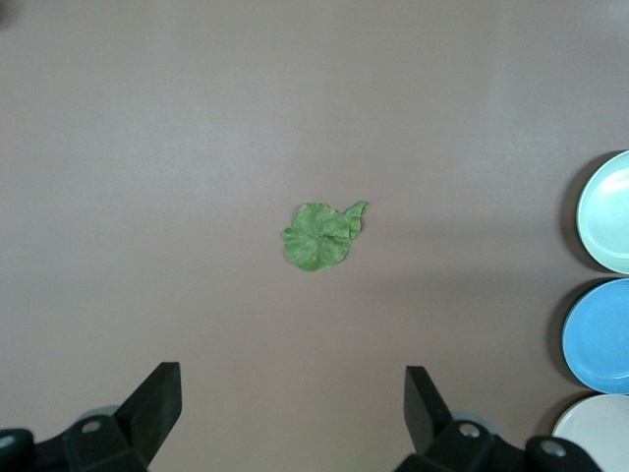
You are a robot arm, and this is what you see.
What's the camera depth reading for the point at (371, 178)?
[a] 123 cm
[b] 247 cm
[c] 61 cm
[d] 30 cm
c
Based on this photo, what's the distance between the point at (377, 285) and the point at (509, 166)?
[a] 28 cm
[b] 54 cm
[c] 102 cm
a
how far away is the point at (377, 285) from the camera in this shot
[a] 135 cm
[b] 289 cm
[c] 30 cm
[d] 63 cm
d
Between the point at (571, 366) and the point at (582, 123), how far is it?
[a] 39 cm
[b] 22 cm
a
